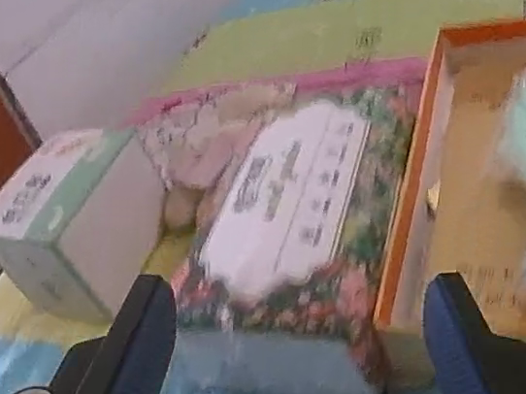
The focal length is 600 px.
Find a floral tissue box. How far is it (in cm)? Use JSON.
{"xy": [275, 289], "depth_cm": 21.2}
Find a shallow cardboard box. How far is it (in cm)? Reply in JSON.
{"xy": [469, 219], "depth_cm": 27.8}
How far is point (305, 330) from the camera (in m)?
0.20
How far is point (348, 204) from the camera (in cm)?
23.8
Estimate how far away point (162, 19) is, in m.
0.67
